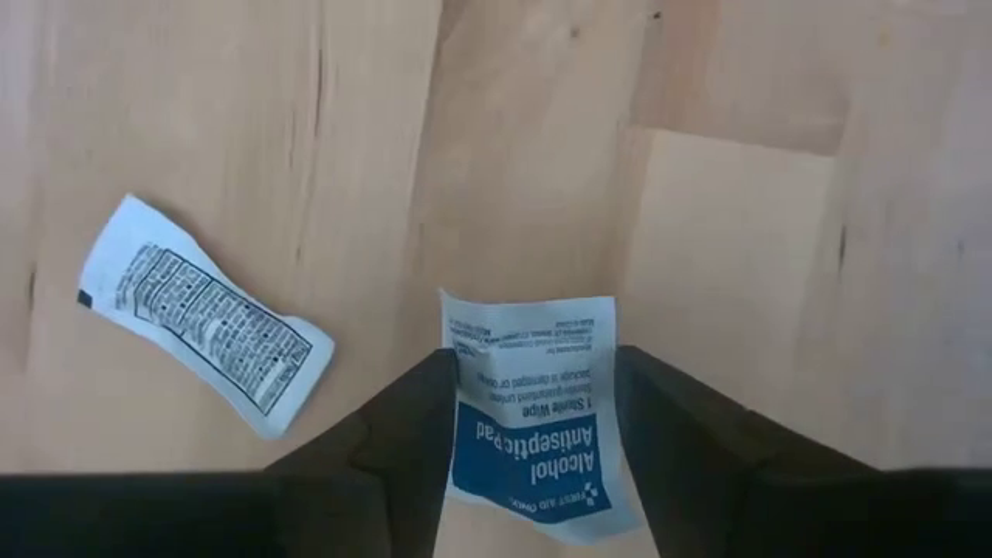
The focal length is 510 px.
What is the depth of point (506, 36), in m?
0.113
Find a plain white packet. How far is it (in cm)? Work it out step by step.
Position in the image: (157, 287)
Edge pixels: (97, 241), (307, 395)
Apparent span = √((307 − 97)² + (395 − 241)²) = 260 px
Actual span ≈ 6.4 cm
Depth = focal length × actual span / apparent span = 510 × 6.4 / 260 = 12.6 cm
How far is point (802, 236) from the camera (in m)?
0.112
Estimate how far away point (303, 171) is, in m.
0.120
